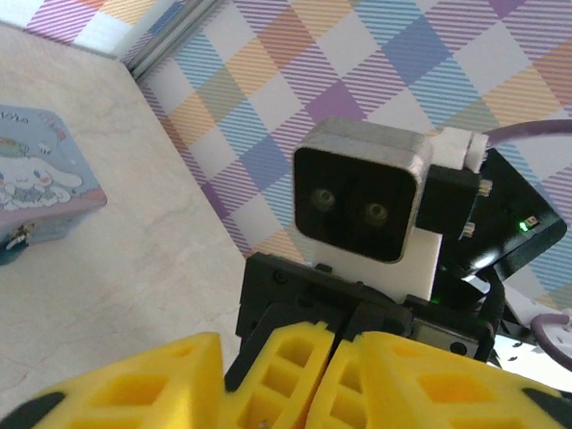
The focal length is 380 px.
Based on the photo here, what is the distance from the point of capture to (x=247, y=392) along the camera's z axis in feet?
0.35

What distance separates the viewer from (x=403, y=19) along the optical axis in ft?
2.18

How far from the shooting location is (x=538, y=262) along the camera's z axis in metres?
0.66

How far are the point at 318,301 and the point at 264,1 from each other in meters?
0.75

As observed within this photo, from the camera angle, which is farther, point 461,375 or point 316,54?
point 316,54

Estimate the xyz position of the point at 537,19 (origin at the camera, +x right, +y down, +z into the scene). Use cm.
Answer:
(41.0, -31.8, 60.2)

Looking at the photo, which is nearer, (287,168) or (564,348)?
(564,348)

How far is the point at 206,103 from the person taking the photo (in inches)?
31.87

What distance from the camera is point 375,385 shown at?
0.271ft

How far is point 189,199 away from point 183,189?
2.1 cm

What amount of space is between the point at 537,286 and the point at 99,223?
72.6 cm

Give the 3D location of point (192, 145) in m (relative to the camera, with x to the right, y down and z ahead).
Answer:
(-0.207, -0.152, 0.834)

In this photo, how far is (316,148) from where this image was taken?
0.12m

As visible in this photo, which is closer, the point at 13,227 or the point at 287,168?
the point at 13,227

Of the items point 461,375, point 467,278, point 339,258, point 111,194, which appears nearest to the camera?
point 461,375

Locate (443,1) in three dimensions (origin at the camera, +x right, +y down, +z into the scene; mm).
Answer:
(273, -369, 641)

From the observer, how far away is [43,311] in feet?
1.24

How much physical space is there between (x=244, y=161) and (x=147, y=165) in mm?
212

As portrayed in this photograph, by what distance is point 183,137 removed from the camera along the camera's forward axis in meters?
0.84

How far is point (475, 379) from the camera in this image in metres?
0.07

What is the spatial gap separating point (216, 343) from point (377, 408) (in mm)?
38

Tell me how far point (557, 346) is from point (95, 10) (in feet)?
2.55

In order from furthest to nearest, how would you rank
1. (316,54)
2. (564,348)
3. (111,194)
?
1. (316,54)
2. (111,194)
3. (564,348)
